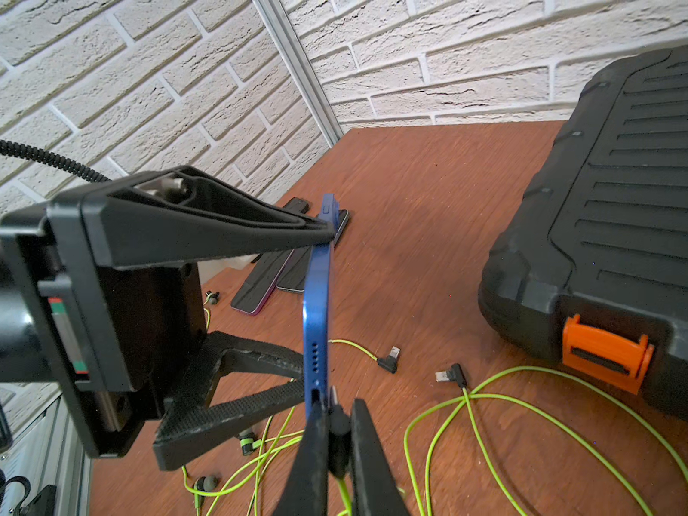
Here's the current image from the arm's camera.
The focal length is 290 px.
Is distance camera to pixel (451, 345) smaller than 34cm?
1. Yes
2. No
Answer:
1
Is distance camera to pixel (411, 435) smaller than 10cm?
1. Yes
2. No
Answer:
2
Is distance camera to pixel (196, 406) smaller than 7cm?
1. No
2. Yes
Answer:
1
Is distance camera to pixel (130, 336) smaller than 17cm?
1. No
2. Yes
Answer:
2
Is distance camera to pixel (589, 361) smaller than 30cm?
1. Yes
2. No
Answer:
1
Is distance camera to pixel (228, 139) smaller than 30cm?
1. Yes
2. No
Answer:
2
